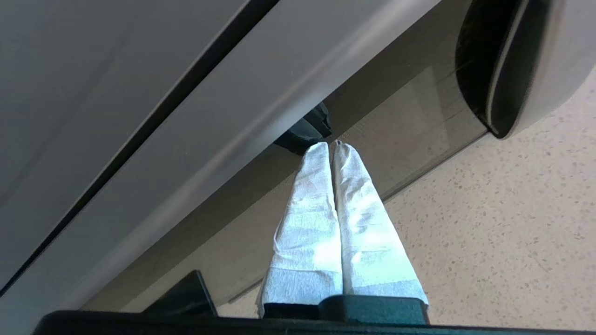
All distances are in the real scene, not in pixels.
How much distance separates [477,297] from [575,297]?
7.4 cm

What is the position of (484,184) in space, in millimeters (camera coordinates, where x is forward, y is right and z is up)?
(295, 183, -17)

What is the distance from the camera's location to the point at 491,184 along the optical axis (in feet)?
0.958

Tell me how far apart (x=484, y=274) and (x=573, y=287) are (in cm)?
6.5

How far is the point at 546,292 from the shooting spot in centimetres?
26.5

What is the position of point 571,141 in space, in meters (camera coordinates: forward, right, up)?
(0.268, 0.245, 0.024)

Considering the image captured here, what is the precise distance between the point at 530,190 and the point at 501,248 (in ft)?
0.196

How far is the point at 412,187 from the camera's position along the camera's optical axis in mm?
329

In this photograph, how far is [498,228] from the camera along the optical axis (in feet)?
0.937

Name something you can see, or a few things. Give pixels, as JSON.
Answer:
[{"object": "curved handle", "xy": [507, 69]}]

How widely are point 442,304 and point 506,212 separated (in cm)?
11.1

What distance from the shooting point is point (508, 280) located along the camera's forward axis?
277mm

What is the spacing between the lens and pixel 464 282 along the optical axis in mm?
293

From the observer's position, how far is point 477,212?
29.5 centimetres

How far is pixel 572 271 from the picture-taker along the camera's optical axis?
258 millimetres
